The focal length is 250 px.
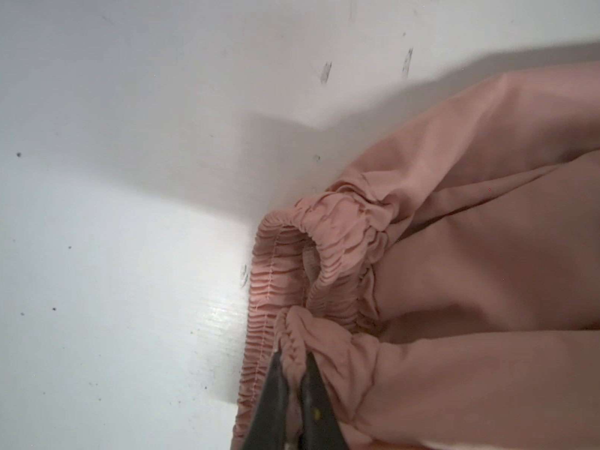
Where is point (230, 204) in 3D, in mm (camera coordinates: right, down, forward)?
(-37, -10, 130)

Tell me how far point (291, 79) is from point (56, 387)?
212 mm

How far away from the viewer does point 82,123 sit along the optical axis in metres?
0.116

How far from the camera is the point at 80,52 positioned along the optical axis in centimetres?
11.0

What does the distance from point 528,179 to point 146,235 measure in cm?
19.5

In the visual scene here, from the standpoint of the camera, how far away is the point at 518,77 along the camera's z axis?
0.398 ft

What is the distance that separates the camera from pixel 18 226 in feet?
0.407

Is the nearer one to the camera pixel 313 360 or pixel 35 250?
pixel 313 360

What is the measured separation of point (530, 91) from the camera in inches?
4.81

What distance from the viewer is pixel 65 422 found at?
0.503 feet

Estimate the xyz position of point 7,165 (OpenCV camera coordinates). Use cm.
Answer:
(-14.3, -2.7, 11.7)

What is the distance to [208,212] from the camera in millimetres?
130

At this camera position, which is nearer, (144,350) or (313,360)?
(313,360)

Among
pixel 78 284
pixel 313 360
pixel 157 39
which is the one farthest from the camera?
pixel 78 284

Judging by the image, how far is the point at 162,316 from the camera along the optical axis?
14.2 cm

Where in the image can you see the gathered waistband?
[275,273]

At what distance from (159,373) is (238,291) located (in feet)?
0.230

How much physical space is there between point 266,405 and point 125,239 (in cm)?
10.9
